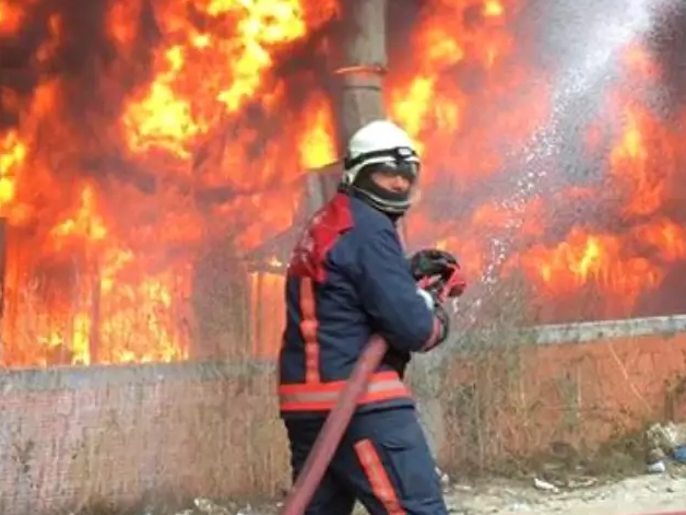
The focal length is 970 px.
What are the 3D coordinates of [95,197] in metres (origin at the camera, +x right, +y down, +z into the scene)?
(-3.51, -0.85, 13.40)

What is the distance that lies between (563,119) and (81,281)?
8629 mm

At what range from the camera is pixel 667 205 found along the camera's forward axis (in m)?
16.2

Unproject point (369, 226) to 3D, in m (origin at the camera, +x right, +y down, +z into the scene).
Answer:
(0.09, -0.10, 3.27)

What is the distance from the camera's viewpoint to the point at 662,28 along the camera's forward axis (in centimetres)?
1694

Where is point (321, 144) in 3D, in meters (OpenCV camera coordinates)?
(-0.35, -1.76, 15.12)

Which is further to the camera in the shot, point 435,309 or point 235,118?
point 235,118

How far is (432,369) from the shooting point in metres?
7.55

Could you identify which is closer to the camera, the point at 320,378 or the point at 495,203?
the point at 320,378

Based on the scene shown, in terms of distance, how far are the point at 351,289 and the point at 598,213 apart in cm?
1323

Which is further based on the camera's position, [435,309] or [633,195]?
[633,195]

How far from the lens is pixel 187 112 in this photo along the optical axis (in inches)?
564

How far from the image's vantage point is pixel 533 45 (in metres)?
16.5

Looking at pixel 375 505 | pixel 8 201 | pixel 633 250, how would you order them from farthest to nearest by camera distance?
pixel 633 250 > pixel 8 201 > pixel 375 505

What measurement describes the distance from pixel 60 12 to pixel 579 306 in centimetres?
817

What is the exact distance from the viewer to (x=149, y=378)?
645 cm

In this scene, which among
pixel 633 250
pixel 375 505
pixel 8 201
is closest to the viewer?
pixel 375 505

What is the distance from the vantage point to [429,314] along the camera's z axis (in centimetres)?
323

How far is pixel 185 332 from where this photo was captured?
7.80 metres

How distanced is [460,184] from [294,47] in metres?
3.43

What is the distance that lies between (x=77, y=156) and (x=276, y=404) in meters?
7.66

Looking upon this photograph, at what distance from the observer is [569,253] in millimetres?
15284

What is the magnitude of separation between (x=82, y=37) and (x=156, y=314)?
640cm
